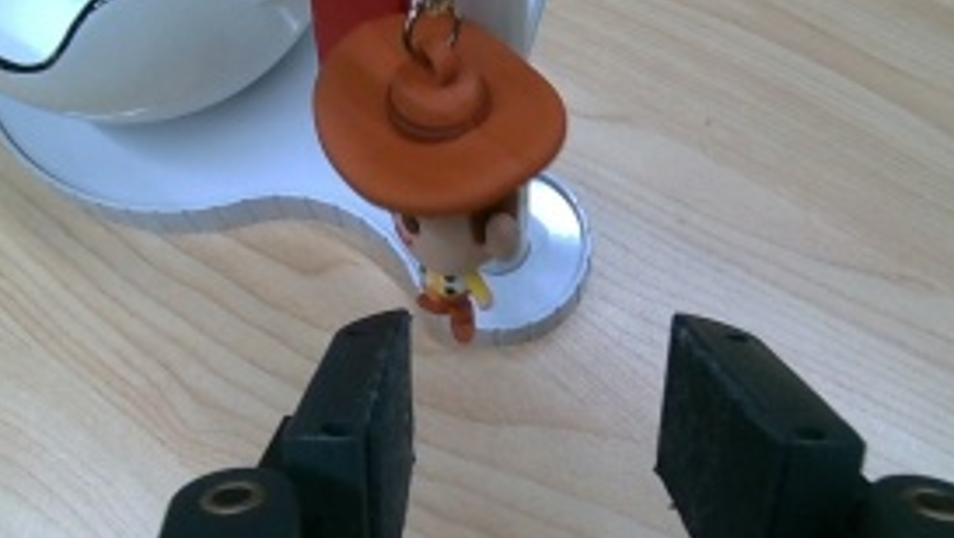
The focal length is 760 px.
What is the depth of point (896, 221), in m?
0.250
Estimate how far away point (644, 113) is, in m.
0.265
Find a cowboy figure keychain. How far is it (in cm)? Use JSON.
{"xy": [438, 113], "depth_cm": 12.5}
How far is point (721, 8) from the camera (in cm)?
27.6
